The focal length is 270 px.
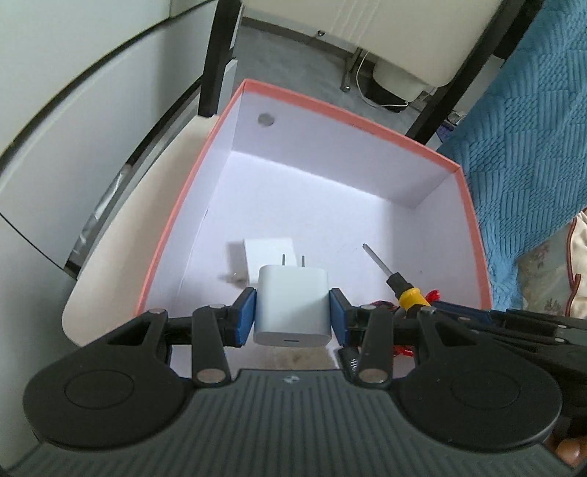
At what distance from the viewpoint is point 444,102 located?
0.307 metres

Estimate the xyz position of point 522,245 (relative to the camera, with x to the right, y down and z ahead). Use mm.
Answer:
(492, 31, 437)

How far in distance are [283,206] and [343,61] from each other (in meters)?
1.681

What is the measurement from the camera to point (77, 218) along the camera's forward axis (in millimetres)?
316

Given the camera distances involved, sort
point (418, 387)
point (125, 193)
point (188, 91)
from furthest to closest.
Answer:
1. point (188, 91)
2. point (125, 193)
3. point (418, 387)

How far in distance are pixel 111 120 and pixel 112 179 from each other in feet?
0.364

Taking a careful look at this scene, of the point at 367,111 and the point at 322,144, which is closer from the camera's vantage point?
the point at 322,144

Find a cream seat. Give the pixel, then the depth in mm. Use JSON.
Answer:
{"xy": [106, 242], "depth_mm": 262}

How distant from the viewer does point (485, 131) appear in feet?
0.944

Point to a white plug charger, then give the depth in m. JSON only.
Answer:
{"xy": [292, 306], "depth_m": 0.144}

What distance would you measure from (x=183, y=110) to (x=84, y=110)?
0.321 meters

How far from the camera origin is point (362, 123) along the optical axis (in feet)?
0.981

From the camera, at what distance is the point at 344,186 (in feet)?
1.300

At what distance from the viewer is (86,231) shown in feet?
1.168

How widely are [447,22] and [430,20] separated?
0.073ft

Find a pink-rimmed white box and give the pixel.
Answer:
(191,206)

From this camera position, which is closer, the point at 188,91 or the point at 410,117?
the point at 188,91

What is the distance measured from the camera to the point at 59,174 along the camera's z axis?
0.248m

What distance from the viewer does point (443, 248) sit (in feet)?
1.068

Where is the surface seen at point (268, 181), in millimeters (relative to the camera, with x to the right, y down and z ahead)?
(-31, -66, 366)
